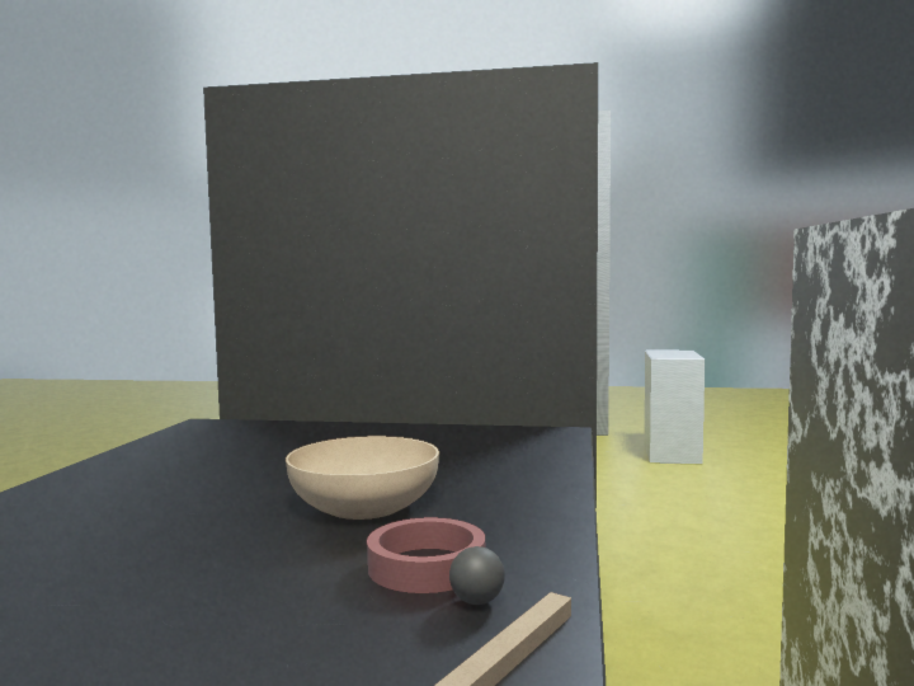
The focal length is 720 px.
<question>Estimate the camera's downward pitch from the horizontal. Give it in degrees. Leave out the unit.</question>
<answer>6</answer>
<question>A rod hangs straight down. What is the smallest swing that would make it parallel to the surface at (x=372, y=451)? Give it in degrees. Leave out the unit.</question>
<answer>13</answer>
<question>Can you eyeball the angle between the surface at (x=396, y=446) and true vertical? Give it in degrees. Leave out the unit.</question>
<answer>6</answer>
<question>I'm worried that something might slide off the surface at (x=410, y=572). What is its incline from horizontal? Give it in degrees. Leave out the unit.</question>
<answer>90</answer>
